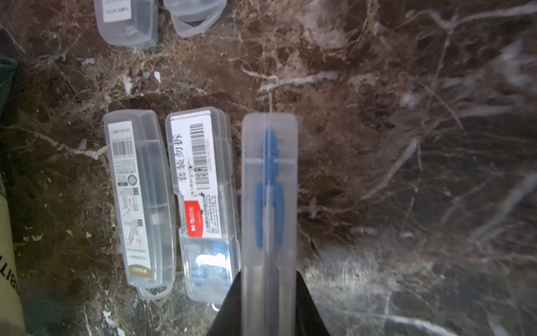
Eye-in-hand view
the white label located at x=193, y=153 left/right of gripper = left
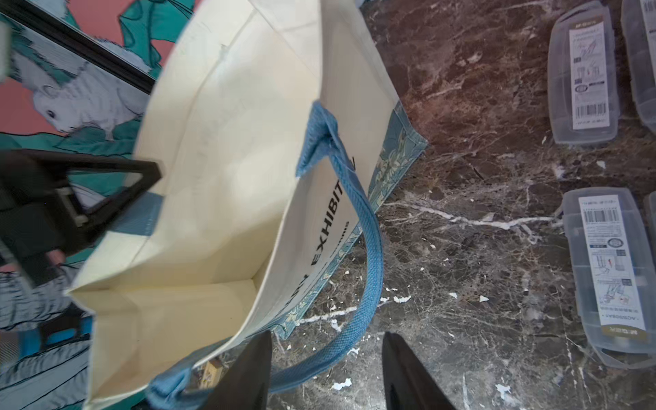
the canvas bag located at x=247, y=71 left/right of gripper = left
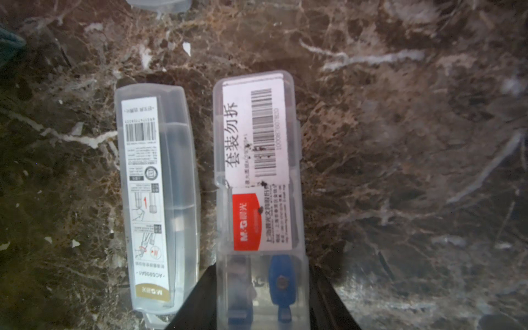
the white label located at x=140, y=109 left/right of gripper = left
